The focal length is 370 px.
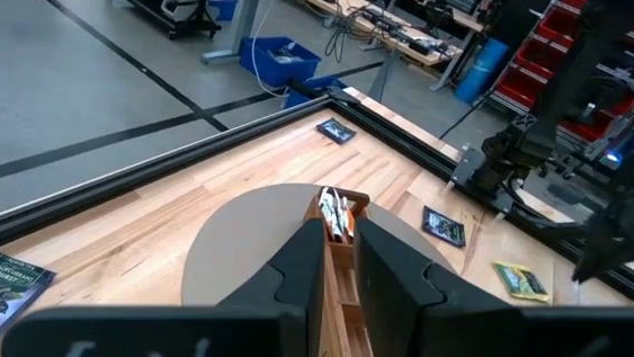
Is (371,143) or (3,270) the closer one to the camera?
(3,270)

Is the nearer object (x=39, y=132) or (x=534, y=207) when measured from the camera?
(x=534, y=207)

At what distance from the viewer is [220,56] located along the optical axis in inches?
107.89

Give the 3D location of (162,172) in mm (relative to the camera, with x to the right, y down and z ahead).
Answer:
(-204, -8, 474)

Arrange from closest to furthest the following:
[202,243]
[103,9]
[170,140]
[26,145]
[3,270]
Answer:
[3,270] → [202,243] → [26,145] → [170,140] → [103,9]

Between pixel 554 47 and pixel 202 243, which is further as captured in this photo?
pixel 554 47

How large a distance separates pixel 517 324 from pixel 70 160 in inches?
73.22

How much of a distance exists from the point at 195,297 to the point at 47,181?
4.686 feet

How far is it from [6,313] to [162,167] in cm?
22.8

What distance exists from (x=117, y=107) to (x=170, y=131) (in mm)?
319

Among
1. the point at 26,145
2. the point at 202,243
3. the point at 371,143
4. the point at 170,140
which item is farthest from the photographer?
the point at 170,140

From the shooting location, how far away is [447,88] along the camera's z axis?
4242 mm

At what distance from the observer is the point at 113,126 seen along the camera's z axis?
5.906 feet

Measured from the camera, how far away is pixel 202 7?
284.9 cm

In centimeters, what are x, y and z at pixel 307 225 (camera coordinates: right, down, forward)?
(-0.3, 1.3, 9.8)

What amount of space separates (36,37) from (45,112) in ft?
2.692

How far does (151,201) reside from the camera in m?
0.437

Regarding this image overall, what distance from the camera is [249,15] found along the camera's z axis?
9.245ft

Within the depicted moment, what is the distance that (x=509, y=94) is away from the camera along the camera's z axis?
151.67 inches

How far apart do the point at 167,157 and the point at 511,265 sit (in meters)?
0.557

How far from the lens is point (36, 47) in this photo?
2.087 metres

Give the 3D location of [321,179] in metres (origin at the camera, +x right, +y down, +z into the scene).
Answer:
(0.007, 0.002, 0.598)

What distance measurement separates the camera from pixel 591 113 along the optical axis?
3.134m
